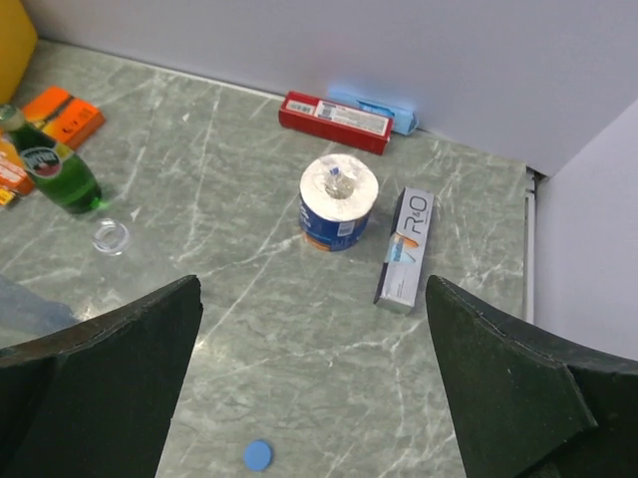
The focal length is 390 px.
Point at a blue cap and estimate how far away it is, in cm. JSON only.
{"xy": [257, 455], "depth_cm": 46.9}
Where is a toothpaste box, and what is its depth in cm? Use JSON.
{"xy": [395, 296], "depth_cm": 53.2}
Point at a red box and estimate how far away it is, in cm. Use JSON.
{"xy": [335, 121], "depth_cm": 64.5}
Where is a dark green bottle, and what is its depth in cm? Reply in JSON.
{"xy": [61, 174], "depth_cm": 50.3}
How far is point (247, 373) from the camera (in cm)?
51.1
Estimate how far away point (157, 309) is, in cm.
11.1
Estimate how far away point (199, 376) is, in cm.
50.5
